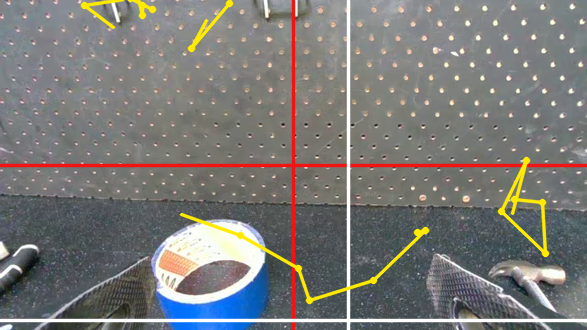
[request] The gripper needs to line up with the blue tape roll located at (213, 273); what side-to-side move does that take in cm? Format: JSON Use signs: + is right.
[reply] {"right_cm": -7.8}
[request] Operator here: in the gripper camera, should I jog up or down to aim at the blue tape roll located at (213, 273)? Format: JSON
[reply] {"value": "down"}
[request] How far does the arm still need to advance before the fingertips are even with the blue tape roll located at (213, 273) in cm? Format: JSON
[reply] {"value_cm": 13.2}
